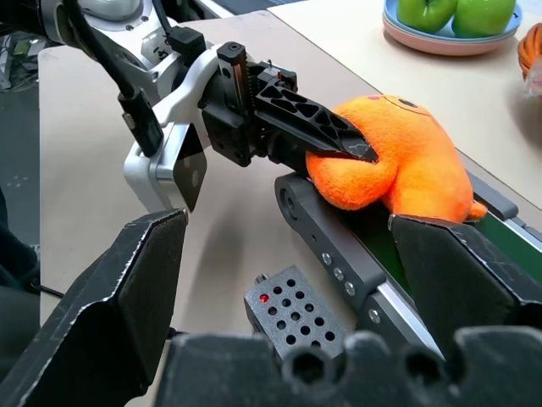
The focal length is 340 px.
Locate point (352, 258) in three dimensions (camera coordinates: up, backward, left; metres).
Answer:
(-0.029, -0.176, -0.045)

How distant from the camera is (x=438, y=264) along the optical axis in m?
0.079

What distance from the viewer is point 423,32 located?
0.456m

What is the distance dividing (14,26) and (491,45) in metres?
0.521

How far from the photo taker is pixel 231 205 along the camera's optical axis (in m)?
0.286

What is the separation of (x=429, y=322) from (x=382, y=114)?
125 millimetres

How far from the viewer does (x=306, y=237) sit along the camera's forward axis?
0.687 ft

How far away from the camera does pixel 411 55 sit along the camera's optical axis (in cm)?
47.7

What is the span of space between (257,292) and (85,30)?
0.514 ft

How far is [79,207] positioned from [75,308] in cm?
26.9

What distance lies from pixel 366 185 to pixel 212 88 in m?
0.104

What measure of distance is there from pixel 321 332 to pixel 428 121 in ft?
0.423

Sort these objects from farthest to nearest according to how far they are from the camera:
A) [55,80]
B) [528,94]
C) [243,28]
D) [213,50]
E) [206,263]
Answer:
1. [243,28]
2. [55,80]
3. [528,94]
4. [206,263]
5. [213,50]

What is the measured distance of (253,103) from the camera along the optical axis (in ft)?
0.628

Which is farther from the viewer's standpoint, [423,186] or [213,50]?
[213,50]

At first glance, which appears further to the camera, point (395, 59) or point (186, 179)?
point (395, 59)

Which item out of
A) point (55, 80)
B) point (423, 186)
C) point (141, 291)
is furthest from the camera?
point (55, 80)

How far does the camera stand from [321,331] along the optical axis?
18.6 centimetres

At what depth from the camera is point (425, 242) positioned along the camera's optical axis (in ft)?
0.275

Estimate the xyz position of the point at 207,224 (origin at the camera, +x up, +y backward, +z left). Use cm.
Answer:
(-1.8, -27.4, 4.8)

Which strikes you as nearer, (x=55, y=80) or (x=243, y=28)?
(x=55, y=80)

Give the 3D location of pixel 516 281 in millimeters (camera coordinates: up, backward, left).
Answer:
(-15, -61, -46)

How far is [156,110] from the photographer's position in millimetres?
188
